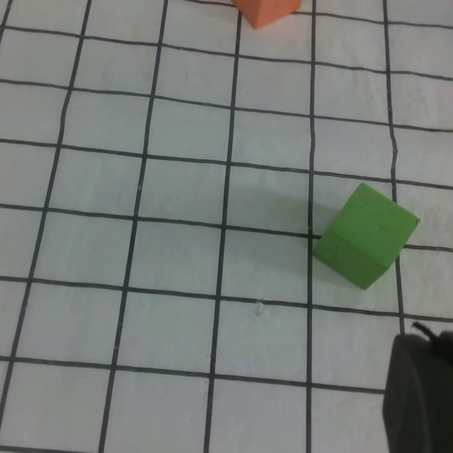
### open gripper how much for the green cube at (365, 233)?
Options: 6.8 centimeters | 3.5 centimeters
3.5 centimeters

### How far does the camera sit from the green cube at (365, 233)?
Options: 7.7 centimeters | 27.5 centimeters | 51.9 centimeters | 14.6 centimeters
27.5 centimeters

